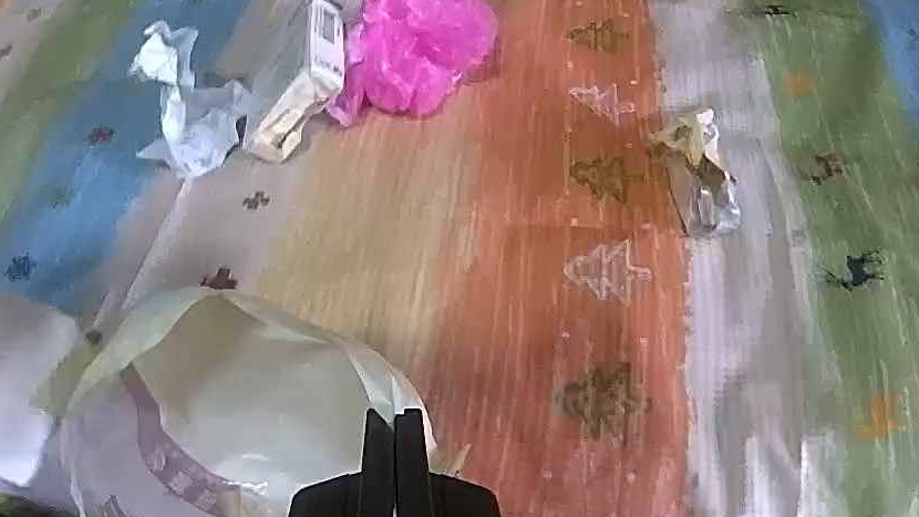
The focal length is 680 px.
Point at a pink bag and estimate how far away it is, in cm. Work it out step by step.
Location: (421, 32)
Endpoints: (348, 32), (458, 81)
Apparent size = √((458 − 348)² + (81 − 32)²) = 120 px
True size ≈ 7.4 cm
Distance = focal length × true size ÷ apparent size = 680 × 7.4 ÷ 120 = 41.9 cm
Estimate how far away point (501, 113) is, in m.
0.407
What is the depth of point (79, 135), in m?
0.456
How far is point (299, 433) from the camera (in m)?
0.142
